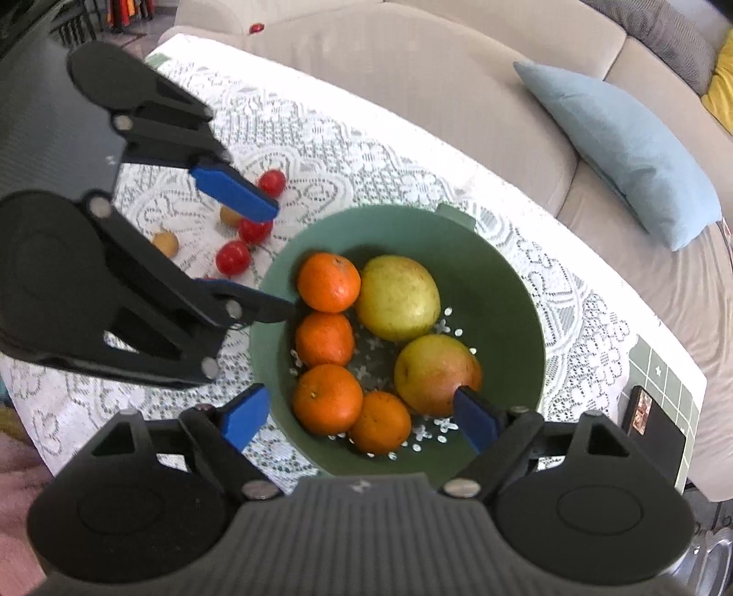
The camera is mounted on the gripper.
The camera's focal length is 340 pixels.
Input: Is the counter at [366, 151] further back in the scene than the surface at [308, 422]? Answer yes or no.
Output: Yes.
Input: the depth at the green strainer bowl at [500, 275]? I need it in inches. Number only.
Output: 9.6
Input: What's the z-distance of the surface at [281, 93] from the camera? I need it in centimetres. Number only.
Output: 42.3
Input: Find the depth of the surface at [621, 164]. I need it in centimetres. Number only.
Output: 40.2
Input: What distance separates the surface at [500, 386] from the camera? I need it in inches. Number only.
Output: 9.3
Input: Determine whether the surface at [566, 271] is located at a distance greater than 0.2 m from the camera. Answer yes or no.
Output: Yes.
